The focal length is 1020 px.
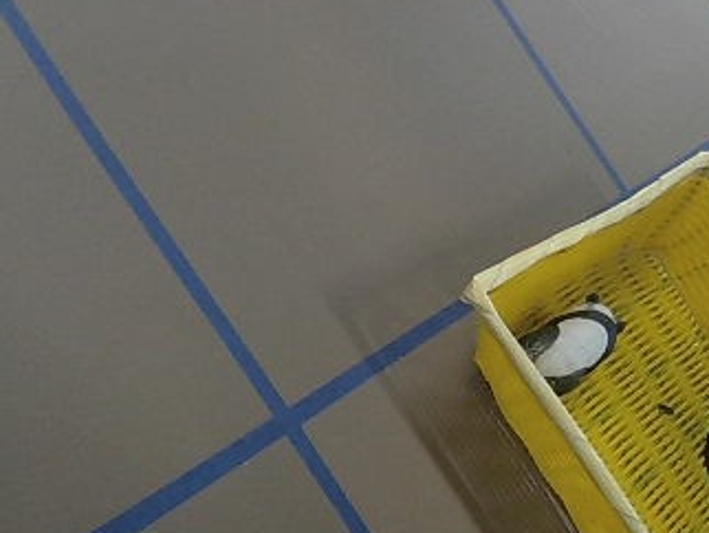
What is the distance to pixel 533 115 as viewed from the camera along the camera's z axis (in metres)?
0.74

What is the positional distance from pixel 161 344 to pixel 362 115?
22.4 cm

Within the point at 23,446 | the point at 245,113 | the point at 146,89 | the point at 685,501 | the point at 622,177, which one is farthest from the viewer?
the point at 622,177

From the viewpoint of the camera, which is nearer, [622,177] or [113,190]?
[113,190]

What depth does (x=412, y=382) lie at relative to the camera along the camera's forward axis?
0.54 meters

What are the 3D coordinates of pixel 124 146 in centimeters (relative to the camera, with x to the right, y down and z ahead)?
(-10.9, -5.7, 49.7)

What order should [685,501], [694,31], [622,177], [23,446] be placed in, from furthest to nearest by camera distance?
[694,31]
[622,177]
[685,501]
[23,446]

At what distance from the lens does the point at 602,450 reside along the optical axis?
0.60 metres

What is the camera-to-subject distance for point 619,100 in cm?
83.1

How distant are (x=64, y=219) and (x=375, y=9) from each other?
30.1 centimetres

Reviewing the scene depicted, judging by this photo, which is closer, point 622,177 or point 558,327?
point 558,327

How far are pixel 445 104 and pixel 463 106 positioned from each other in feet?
0.06

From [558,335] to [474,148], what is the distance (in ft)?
0.54

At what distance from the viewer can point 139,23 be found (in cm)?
54.3

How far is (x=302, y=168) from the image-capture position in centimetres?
56.6

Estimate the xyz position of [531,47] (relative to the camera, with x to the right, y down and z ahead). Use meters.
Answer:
(0.134, -0.165, 0.783)

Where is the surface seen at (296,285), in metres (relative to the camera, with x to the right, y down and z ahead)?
(-0.030, 0.010, 0.521)

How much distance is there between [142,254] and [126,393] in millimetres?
71

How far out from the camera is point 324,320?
0.52 m

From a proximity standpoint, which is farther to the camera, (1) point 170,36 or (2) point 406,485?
(1) point 170,36

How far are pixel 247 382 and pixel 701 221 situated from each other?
377 millimetres

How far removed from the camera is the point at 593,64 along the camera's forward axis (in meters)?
0.83

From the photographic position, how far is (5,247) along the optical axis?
1.420ft
